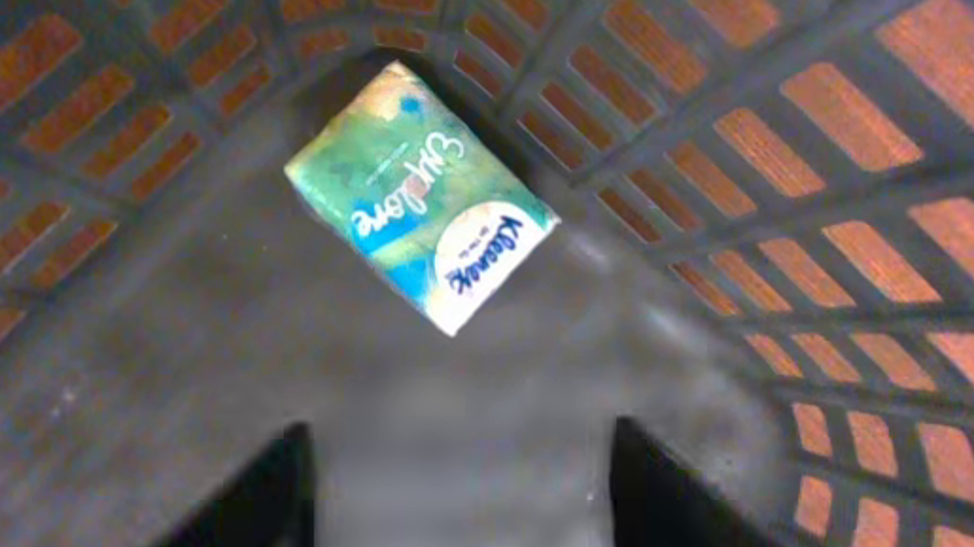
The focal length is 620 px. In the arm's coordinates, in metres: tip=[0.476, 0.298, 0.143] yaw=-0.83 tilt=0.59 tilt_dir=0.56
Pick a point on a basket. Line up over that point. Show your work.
Basket: pixel (768, 120)
Spot straight below the gripper: (424, 375)
Gap right in the image ≈ 0.061 m
Gap up in the image ≈ 0.059 m
Image right, in the arm's axes = (cos(yaw), sin(yaw)) = (cos(-0.83), sin(-0.83)) = (0.675, -0.738)
Image up, in the arm's axes = (-sin(yaw), cos(yaw)) = (0.738, 0.675)
Move = gap right * image right + gap up * image up = 0.061 * (0.675, -0.738) + 0.059 * (0.738, 0.675) = (0.085, -0.005) m
New position = tip + move = (0.476, 0.298) + (0.085, -0.005) = (0.561, 0.293) m
Distance to move = sqrt(0.085^2 + (-0.005)^2) = 0.085 m
Lined up to begin with (within 0.02 m)? 0.085 >= 0.02, so no
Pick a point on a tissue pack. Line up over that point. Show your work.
Tissue pack: pixel (420, 195)
Spot straight below the gripper: (424, 375)
Gap right in the image ≈ -0.004 m
Gap up in the image ≈ 0.056 m
Image right, in the arm's axes = (cos(yaw), sin(yaw)) = (cos(-0.83), sin(-0.83)) = (0.675, -0.738)
Image up, in the arm's axes = (-sin(yaw), cos(yaw)) = (0.738, 0.675)
Move = gap right * image right + gap up * image up = -0.004 * (0.675, -0.738) + 0.056 * (0.738, 0.675) = (0.039, 0.041) m
New position = tip + move = (0.476, 0.298) + (0.039, 0.041) = (0.515, 0.339) m
Distance to move = sqrt(0.039^2 + 0.041^2) = 0.057 m
Lined up to begin with (within 0.02 m)? 0.057 >= 0.02, so no
